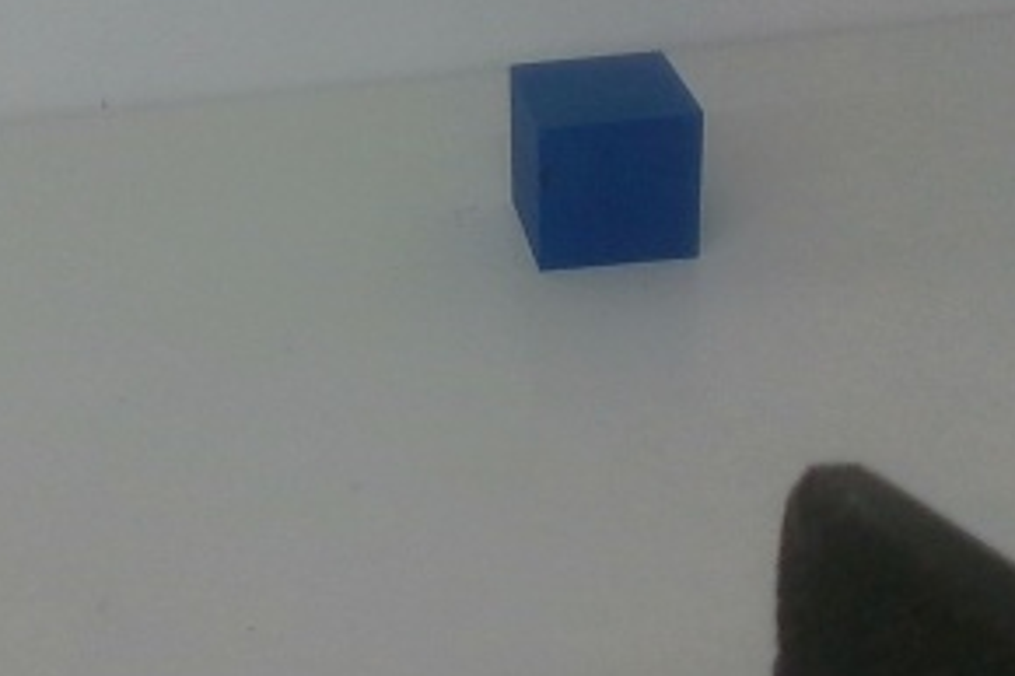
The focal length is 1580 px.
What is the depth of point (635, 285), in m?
0.48
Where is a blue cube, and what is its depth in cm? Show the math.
Location: (603, 110)
Endpoints: (599, 57), (617, 259)
Size in the image = √((617 − 599)² + (259 − 57)²) = 203 px
True size ≈ 6.7 cm
Distance = focal length × true size / size in the image = 1580 × 6.7 / 203 = 52.1 cm
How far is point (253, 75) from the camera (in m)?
0.64
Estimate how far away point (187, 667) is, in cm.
35.6
